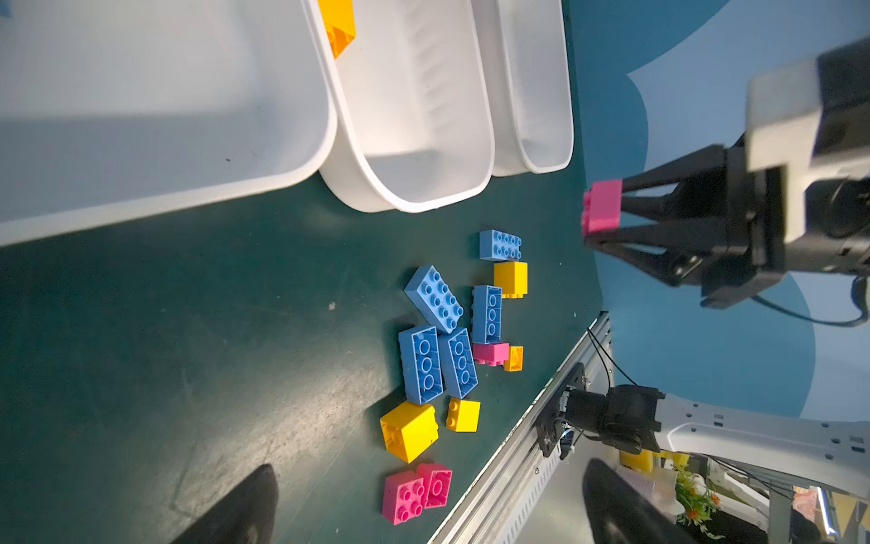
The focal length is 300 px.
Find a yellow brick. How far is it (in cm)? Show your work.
Location: (409, 425)
Opposite edges: (386, 446), (434, 413)
Size in the image = √((434 − 386)² + (446 − 413)²) = 58 px
Real size ≈ 5.1 cm
Distance = focal length × real size / size in the image = 300 × 5.1 / 58 = 26.4 cm
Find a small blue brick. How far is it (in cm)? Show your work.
Location: (454, 346)
Opposite edges: (451, 334), (463, 397)
Size in the image = √((463 − 451)² + (397 − 334)²) = 64 px
Real size ≈ 6.8 cm
Distance = focal length × real size / size in the image = 300 × 6.8 / 64 = 31.9 cm
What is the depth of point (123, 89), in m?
0.154
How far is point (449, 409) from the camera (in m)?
0.338
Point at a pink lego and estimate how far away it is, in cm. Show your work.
Location: (602, 201)
Opposite edges: (599, 231), (603, 181)
Size in the image = √((603 − 599)² + (231 − 181)²) = 50 px
Real size ≈ 3.9 cm
Distance = focal length × real size / size in the image = 300 × 3.9 / 50 = 23.4 cm
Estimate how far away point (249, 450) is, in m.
0.200
